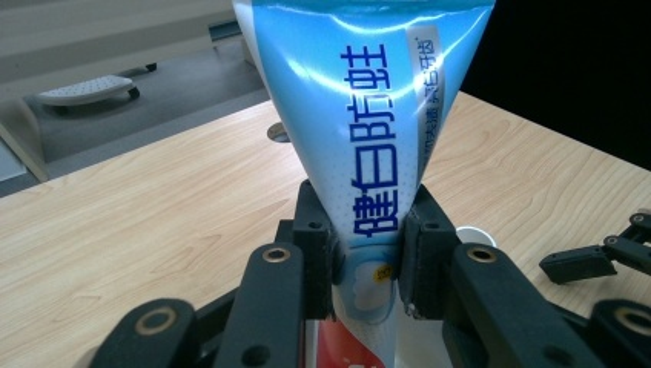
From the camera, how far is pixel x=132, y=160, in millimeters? Estimated at 383 millimeters.
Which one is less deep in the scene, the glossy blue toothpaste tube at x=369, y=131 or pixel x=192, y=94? I'd say the glossy blue toothpaste tube at x=369, y=131.
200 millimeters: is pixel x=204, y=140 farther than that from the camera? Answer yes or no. Yes.
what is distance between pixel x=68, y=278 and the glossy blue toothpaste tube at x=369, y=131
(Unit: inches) About 12.0 inches, straight-line.
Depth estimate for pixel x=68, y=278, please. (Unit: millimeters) 268 millimeters, roughly.
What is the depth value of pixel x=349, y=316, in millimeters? Estimated at 93 millimeters.
